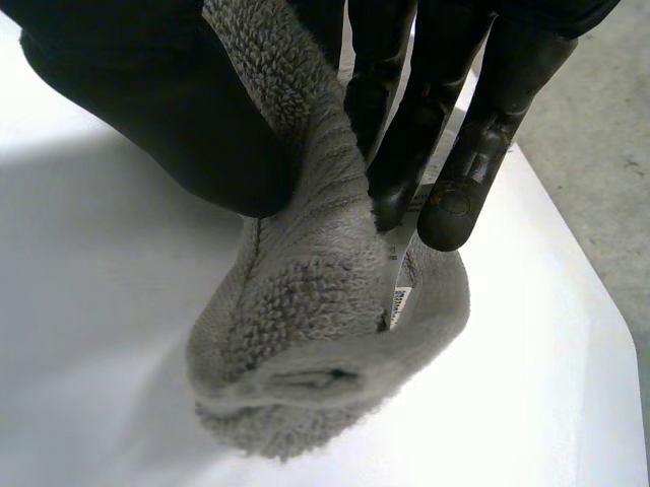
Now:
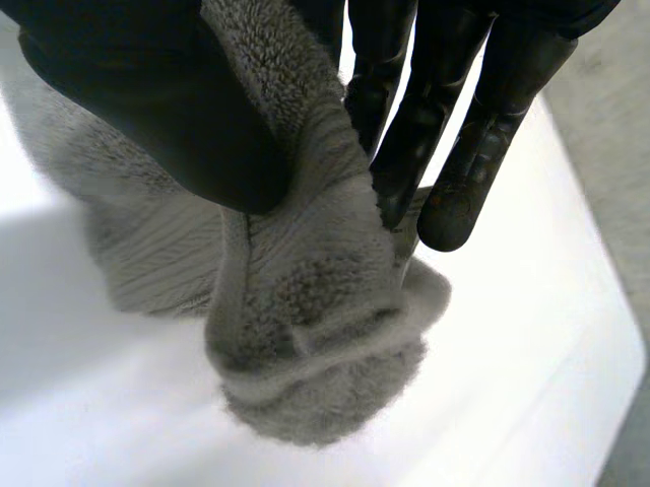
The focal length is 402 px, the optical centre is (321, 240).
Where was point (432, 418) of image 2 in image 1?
[508, 448]
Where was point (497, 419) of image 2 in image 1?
[561, 432]
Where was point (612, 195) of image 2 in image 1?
[570, 179]
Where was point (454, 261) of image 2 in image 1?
[472, 252]
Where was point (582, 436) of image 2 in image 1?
[625, 433]
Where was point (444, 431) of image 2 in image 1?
[523, 463]
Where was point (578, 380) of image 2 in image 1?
[601, 371]
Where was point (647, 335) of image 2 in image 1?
[627, 314]
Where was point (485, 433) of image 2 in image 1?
[558, 453]
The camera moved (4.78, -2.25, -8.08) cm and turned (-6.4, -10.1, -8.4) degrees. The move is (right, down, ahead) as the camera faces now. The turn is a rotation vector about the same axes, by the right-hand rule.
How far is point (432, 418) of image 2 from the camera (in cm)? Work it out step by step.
In image 1: (508, 448)
Lens distortion: small
Without the rotation = (508, 448) rotated by (6.4, 10.1, 8.4) degrees = (557, 441)
Disparity in x = 557 - 432 = 125 px
Pixels from centre = 557 - 321 = 236 px
Depth = (focal length · move right - pixels from centre · move ahead) / disparity = (402 · 4.78 - 236 · (-8.08)) / 125 = (1921.56 - (-1906.88)) / 125 = 3828.44 / 125 = 30.6 cm
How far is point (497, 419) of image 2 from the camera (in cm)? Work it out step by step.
In image 1: (561, 432)
Lens distortion: small
Without the rotation = (561, 432) rotated by (6.4, 10.1, 8.4) degrees = (621, 439)
Disparity in x = 621 - 497 = 124 px
Pixels from centre = 621 - 321 = 300 px
Depth = (focal length · move right - pixels from centre · move ahead) / disparity = (402 · 4.78 - 300 · (-8.08)) / 124 = (1921.56 - (-2424)) / 124 = 4345.56 / 124 = 35.0 cm
